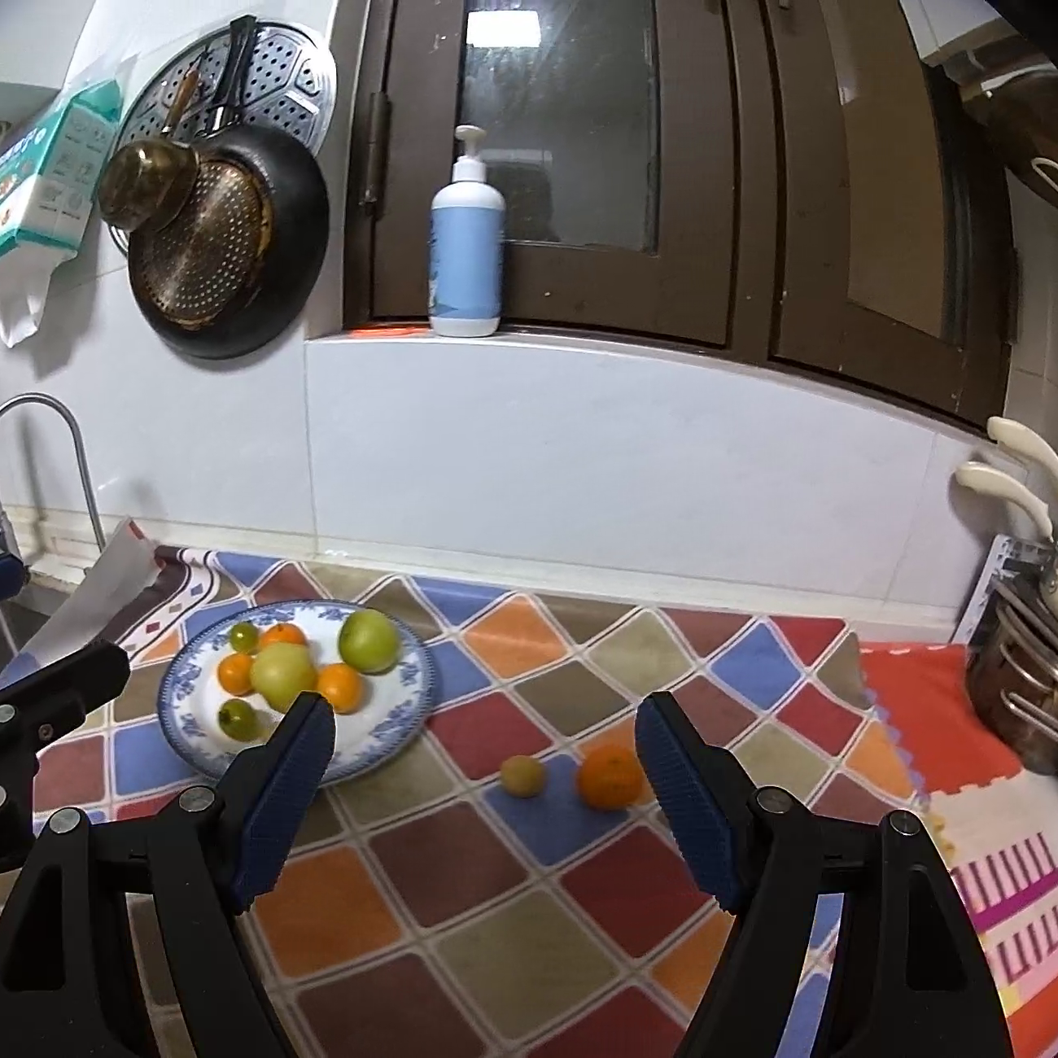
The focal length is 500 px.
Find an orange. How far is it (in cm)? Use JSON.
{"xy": [610, 776], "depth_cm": 27.0}
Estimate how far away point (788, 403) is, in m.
0.344
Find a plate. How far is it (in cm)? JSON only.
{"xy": [398, 699], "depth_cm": 34.9}
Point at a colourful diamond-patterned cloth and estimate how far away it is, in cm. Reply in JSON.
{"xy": [439, 912], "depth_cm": 21.3}
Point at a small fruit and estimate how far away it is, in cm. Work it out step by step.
Position in the image: (366, 640)
Opposite edges: (342, 628), (398, 656)
Size in the image = √((398 - 342)² + (656 - 628)²) = 63 px
True size ≈ 4.8 cm
Depth = focal length · true size / size in the image = 500 · 4.8 / 63 = 38.1 cm
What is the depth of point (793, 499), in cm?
37.8
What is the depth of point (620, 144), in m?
0.332
